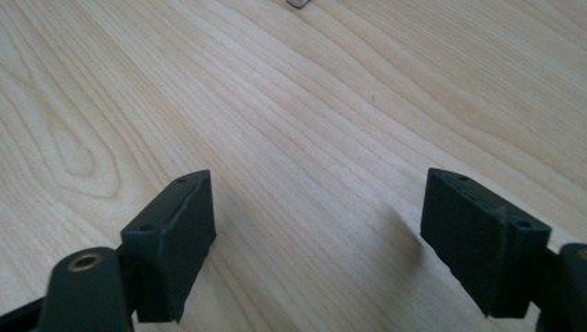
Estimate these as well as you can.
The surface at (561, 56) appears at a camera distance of 0.15 m.
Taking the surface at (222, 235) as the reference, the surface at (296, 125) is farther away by 0.02 m.
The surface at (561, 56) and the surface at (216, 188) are 0.18 m apart.
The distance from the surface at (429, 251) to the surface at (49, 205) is 0.14 m.
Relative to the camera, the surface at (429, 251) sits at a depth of 0.11 m.
